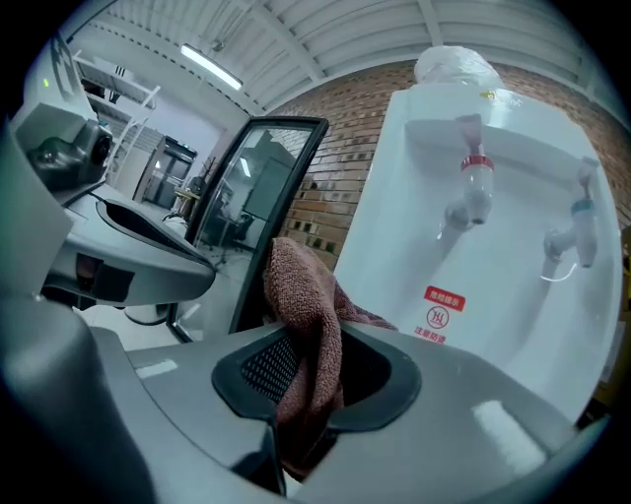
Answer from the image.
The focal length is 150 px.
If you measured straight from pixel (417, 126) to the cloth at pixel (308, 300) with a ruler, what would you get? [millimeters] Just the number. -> 193
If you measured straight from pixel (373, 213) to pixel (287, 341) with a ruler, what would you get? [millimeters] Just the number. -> 116
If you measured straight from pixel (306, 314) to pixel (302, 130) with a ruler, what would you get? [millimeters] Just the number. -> 618
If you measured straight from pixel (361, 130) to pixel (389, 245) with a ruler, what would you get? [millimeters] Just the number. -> 899
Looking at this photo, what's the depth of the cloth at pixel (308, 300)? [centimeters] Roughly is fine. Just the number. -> 8
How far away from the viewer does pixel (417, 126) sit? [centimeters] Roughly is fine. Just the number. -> 11
